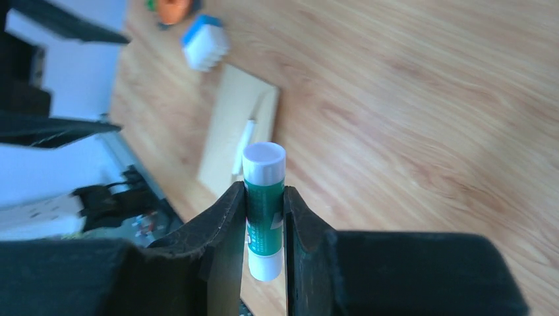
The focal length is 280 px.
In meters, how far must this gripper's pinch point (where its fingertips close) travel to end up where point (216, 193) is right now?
0.37

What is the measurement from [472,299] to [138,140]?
72.6 cm

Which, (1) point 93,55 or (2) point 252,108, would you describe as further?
(1) point 93,55

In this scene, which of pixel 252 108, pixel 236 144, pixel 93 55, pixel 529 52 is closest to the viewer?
pixel 529 52

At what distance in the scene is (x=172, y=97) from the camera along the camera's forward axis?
55.4 centimetres

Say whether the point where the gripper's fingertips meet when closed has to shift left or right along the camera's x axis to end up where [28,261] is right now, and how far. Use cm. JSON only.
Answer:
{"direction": "left", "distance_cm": 2.3}

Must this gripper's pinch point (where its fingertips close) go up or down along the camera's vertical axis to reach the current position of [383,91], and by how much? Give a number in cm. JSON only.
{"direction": "up", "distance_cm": 8.8}

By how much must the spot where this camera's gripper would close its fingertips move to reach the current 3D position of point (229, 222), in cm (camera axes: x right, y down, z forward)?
(-1.0, 0.4, -5.3)

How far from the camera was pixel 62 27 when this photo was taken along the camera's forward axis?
25.8 cm

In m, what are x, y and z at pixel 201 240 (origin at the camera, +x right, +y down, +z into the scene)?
(-0.021, 0.023, 0.077)

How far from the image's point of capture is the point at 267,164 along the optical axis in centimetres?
12.1

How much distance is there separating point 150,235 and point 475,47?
2.285 ft

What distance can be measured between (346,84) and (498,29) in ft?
0.47

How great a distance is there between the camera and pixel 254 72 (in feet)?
1.36

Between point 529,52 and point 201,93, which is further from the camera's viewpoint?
point 201,93

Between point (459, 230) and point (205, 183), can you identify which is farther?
point (205, 183)

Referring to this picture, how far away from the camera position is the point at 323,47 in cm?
34.0

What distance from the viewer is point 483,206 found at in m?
0.26

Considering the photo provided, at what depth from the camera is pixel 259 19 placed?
1.302ft

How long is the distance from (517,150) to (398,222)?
5.01 inches

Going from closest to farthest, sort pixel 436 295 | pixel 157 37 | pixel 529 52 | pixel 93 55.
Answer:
pixel 436 295 → pixel 529 52 → pixel 157 37 → pixel 93 55

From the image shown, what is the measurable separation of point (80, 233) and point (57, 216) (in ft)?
0.20

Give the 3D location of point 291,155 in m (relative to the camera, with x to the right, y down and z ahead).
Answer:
(0.020, -0.001, 0.389)

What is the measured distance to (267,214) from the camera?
5.32 inches

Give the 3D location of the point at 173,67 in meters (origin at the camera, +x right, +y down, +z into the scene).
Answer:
(-0.197, -0.171, 0.540)

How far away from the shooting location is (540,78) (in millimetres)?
225

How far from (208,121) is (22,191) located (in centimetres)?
65.5
